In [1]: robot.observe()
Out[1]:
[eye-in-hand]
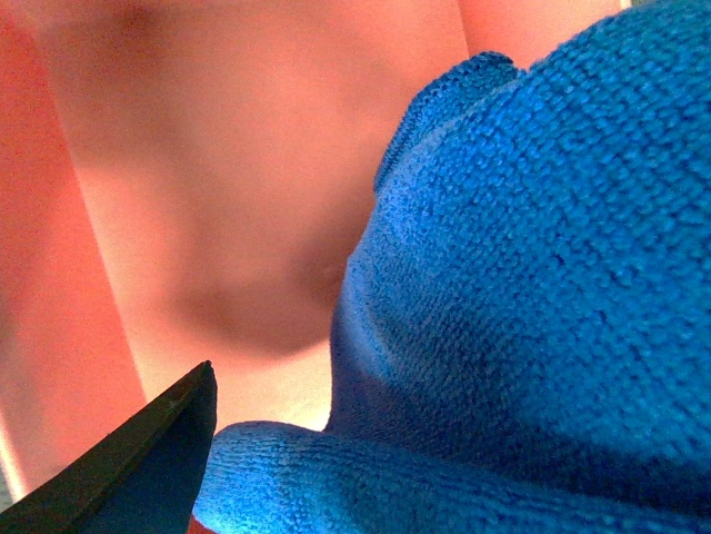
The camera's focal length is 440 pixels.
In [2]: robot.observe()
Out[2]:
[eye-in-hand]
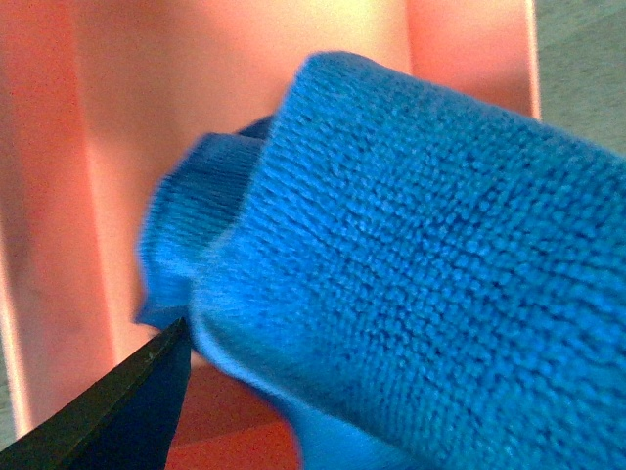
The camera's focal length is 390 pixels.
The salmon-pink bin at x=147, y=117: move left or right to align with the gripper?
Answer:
Right.
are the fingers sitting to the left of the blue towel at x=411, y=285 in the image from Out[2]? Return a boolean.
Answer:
True
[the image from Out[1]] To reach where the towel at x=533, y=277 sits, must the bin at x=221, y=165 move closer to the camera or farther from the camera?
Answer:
Closer.
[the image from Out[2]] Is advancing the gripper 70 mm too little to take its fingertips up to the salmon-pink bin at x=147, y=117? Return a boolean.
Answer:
True
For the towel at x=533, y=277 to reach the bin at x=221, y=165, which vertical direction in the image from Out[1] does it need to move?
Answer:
Up.
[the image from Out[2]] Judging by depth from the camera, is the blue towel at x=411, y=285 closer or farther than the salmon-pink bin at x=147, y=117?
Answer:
Closer.
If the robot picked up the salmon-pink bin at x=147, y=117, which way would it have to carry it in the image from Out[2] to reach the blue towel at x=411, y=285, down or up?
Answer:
Down.
